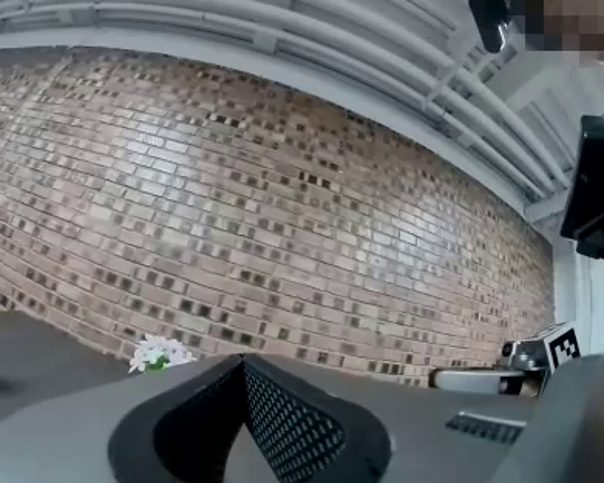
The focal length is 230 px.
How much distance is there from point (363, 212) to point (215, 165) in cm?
76.5

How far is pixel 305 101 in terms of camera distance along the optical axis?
1270 mm

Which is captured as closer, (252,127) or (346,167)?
(252,127)

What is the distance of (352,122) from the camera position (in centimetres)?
135.2

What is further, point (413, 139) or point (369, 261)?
point (413, 139)

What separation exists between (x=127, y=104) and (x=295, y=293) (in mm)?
1292

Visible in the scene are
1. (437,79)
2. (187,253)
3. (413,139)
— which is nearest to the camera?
(187,253)

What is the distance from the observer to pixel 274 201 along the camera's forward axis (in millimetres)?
1041

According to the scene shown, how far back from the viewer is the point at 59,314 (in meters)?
0.598

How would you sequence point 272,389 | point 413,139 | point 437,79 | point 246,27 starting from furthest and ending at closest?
point 413,139 → point 437,79 → point 246,27 → point 272,389

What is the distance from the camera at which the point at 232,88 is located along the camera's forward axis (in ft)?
3.682

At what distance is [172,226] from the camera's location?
0.854 metres

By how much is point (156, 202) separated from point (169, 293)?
0.393 meters

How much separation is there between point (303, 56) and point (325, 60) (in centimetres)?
15.3

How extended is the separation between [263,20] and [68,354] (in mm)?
1830

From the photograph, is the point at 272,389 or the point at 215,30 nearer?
the point at 272,389

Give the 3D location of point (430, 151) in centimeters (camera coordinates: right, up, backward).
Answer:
(92.3, 61.1, -155.3)

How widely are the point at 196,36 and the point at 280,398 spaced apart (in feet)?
6.288

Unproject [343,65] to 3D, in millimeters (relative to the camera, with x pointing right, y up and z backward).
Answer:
(340, 1197, -1400)

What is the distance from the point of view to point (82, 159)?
29.49 inches

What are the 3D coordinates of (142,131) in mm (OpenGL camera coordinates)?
(-749, 543, -888)

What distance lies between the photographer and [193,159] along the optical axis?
950 mm

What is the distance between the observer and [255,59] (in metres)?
1.235
